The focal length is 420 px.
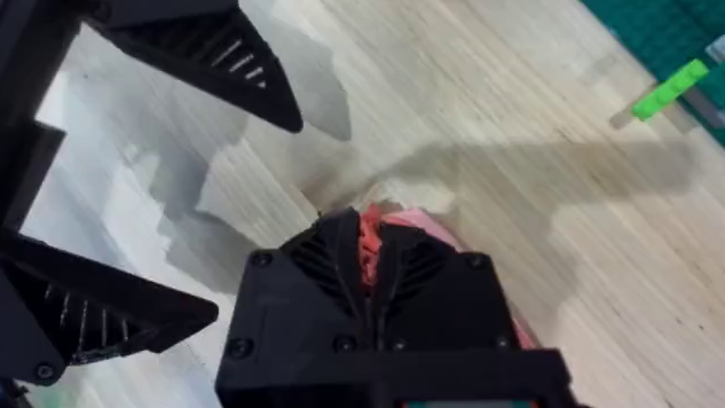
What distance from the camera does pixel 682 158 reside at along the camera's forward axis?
23.0 cm

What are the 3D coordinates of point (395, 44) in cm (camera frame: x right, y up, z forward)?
(2.1, 10.1, 26.3)

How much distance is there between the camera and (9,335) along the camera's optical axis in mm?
159

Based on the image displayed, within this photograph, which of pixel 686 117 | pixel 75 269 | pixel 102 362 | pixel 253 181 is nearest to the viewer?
pixel 75 269

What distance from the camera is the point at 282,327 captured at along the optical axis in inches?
4.85

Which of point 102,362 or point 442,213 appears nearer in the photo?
point 442,213

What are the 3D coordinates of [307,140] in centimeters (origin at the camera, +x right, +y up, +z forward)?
(-3.7, 4.2, 27.9)

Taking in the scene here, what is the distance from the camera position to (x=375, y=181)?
0.270 meters

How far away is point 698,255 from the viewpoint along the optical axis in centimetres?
23.0

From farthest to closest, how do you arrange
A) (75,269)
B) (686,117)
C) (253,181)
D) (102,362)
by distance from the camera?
(102,362) > (253,181) > (686,117) > (75,269)

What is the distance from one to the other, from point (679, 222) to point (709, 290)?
4.0cm

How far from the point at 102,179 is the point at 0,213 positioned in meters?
0.147

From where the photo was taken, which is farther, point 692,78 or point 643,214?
point 643,214

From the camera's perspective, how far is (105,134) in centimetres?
31.5

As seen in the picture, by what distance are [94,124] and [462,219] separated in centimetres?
27.8

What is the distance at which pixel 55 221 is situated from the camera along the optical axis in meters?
0.328

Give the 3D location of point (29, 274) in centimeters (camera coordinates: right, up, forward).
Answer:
(-13.1, -2.8, 16.7)

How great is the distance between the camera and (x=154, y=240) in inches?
12.18

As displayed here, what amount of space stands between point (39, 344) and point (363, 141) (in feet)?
0.622

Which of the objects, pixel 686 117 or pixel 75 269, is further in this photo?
pixel 686 117

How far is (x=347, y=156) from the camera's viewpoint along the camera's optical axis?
273 mm

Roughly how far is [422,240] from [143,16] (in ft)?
0.451

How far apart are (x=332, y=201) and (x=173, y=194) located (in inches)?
4.72
